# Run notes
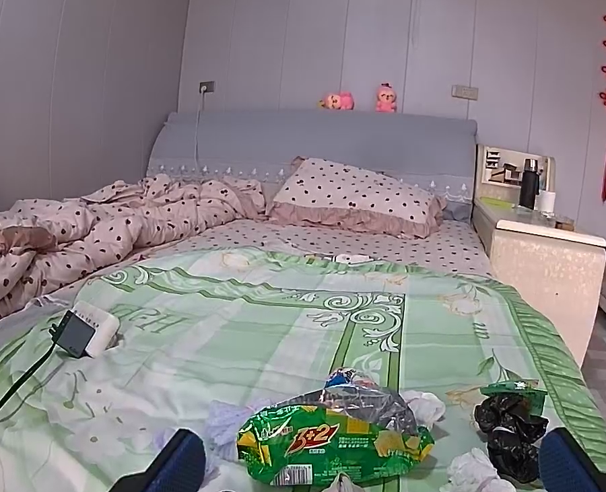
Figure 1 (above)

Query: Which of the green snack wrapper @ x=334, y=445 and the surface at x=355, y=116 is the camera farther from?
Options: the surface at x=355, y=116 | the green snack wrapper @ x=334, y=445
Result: the surface at x=355, y=116
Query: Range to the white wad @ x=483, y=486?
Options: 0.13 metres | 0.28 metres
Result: 0.28 metres
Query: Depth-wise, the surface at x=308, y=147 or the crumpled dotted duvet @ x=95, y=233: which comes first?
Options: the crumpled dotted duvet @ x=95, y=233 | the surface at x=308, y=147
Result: the crumpled dotted duvet @ x=95, y=233
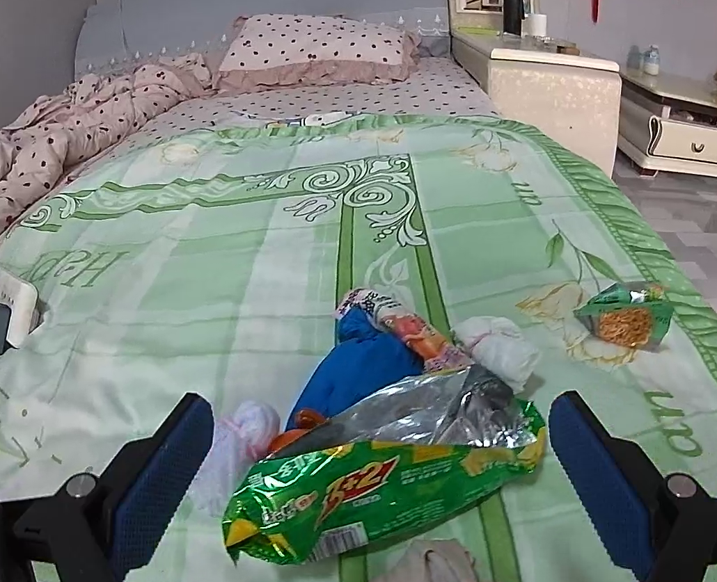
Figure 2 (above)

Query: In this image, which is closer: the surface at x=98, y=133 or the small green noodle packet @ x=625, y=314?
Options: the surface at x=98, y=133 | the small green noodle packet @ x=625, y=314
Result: the small green noodle packet @ x=625, y=314
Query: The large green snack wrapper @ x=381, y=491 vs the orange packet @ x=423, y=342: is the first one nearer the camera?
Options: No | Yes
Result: Yes
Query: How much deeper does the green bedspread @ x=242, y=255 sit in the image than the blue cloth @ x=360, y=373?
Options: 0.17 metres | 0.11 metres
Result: 0.17 metres
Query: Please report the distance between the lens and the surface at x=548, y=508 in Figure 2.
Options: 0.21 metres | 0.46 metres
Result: 0.21 metres
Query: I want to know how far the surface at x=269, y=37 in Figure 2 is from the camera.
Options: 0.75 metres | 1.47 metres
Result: 1.47 metres
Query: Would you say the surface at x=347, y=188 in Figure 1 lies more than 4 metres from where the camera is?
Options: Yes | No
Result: No
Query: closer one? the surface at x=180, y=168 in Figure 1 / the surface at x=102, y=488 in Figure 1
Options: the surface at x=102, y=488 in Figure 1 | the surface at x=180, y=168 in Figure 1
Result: the surface at x=102, y=488 in Figure 1
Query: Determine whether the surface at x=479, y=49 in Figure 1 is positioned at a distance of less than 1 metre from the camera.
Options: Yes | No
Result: No
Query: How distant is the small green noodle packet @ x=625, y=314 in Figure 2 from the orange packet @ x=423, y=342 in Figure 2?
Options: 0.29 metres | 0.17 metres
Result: 0.17 metres
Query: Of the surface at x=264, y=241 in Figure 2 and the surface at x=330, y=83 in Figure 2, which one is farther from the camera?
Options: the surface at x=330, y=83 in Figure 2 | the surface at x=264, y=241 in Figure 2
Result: the surface at x=330, y=83 in Figure 2
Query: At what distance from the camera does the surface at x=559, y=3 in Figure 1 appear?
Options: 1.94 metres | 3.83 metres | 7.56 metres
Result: 1.94 metres
